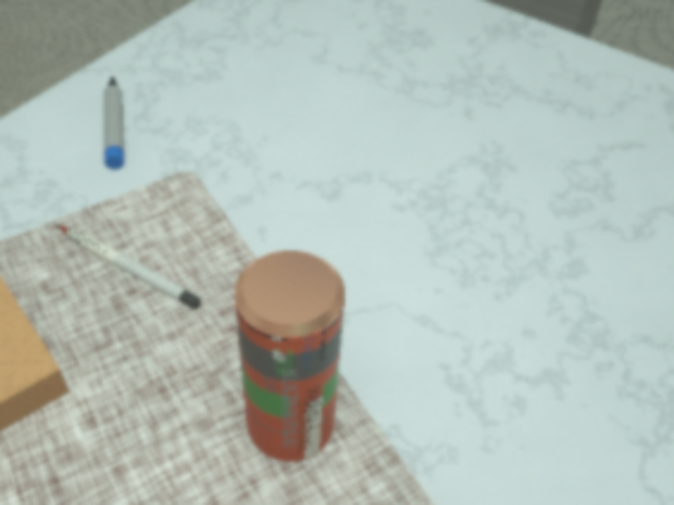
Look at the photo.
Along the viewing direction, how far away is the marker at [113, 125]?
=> 61.4 cm
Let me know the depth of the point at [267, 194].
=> 59.1 cm
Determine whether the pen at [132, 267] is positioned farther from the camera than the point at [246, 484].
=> yes
